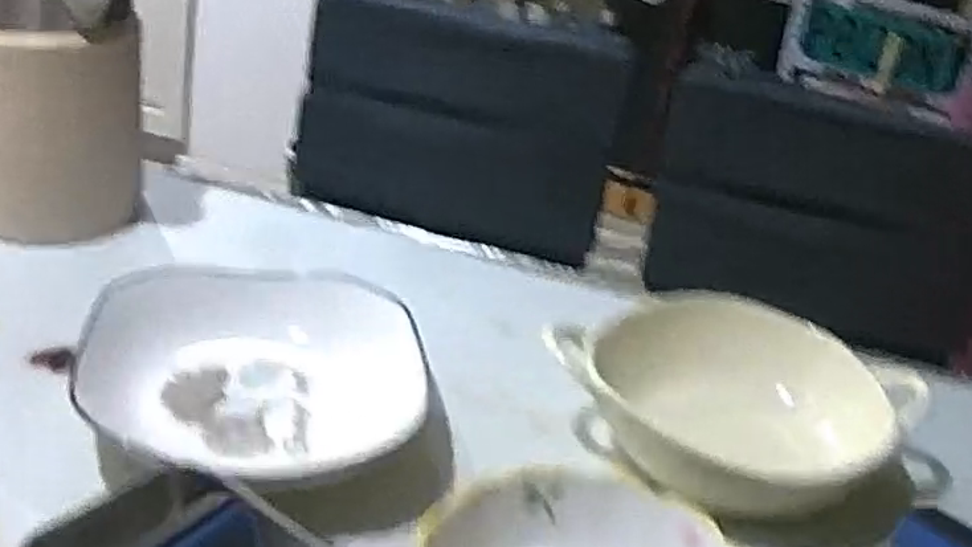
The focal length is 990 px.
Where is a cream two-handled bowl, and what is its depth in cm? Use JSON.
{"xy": [735, 404], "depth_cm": 62.0}
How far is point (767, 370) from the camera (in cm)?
61.7
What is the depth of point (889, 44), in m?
1.964
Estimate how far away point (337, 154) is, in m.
1.147
